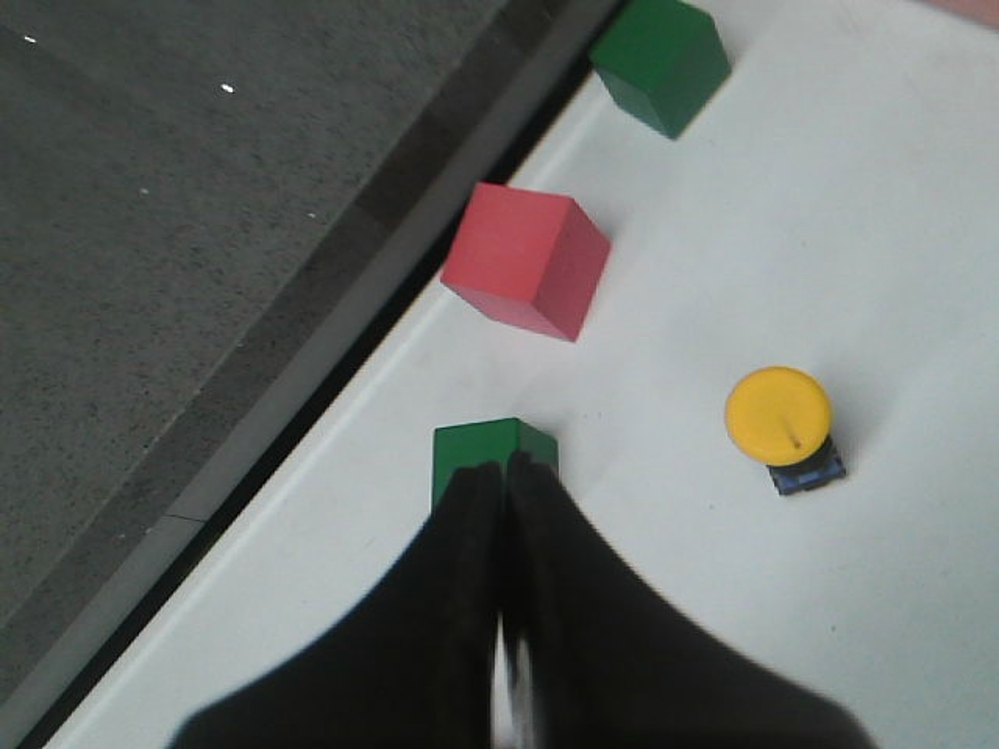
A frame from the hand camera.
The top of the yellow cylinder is 75 mm above the table.
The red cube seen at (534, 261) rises 59 mm from the table.
